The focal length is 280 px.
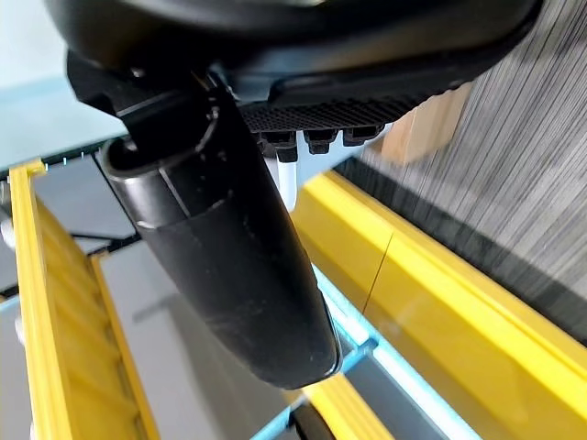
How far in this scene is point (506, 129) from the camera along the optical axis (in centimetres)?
58.9

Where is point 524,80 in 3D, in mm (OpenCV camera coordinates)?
(442, -283, 527)

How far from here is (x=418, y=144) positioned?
24.02 inches

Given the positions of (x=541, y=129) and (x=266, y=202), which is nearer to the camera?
(x=266, y=202)

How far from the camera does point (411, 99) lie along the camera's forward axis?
0.208ft

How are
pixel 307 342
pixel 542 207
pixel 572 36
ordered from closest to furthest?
pixel 307 342 < pixel 572 36 < pixel 542 207

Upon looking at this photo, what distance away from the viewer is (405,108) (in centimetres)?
6.9

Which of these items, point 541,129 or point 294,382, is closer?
point 294,382

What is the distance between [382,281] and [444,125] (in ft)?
1.44

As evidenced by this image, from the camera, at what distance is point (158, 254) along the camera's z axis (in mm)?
61

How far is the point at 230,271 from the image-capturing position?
6.2cm

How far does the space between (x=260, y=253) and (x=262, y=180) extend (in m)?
0.02

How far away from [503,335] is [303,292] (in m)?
0.66

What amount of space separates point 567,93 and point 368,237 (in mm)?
490

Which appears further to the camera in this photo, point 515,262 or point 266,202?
point 515,262

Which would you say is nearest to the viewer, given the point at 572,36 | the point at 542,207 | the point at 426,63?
the point at 426,63

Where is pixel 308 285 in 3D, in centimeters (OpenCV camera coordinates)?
(0.4, 1.6, 7.6)

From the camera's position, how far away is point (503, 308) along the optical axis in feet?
1.77

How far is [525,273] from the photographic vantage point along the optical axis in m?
0.68

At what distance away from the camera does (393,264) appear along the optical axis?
2.449 feet

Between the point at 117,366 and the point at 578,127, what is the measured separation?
111.1 centimetres

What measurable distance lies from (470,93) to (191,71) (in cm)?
74.7

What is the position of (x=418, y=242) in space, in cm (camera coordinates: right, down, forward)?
(30.3, 3.4, 66.7)
